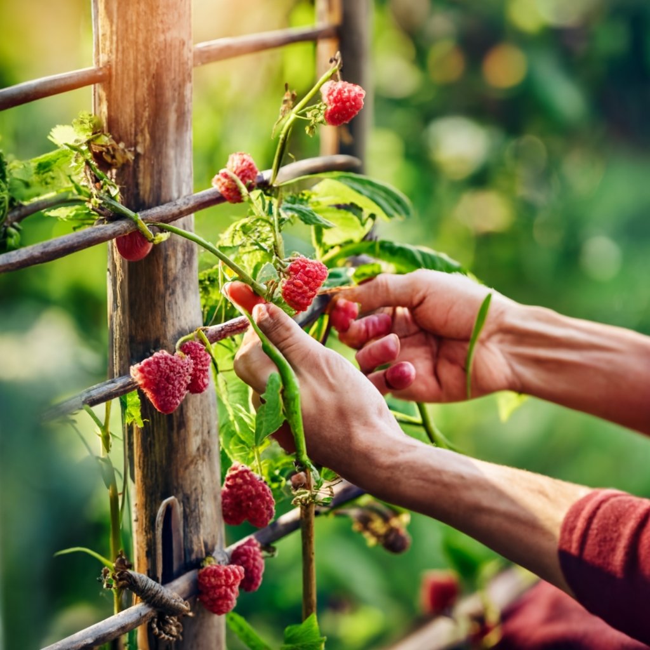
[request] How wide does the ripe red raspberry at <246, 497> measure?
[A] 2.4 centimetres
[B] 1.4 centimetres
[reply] [A] 2.4 centimetres
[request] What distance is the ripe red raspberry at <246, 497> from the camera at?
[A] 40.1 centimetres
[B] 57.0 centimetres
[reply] [B] 57.0 centimetres
